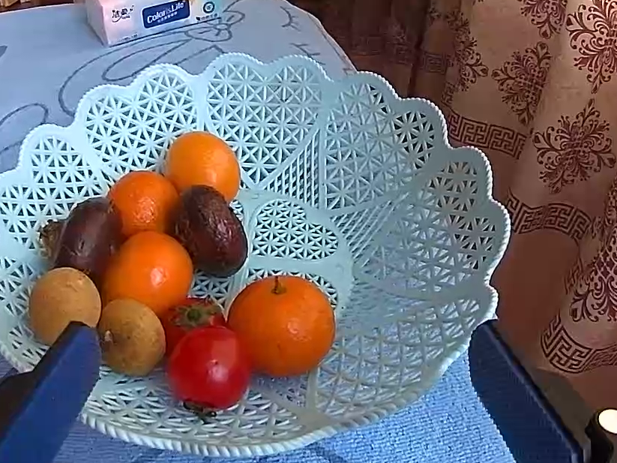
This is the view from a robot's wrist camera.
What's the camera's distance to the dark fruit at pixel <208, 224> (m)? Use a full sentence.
Looking through the camera, the dark fruit at pixel <208, 224> is about 0.18m away.
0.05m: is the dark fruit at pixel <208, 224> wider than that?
no
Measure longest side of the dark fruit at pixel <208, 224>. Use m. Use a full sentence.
Judging from the image, the dark fruit at pixel <208, 224> is about 0.04m long.
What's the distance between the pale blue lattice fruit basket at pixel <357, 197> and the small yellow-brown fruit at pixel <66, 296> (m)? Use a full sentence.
The 3D distance between the pale blue lattice fruit basket at pixel <357, 197> and the small yellow-brown fruit at pixel <66, 296> comes to 0.15m.
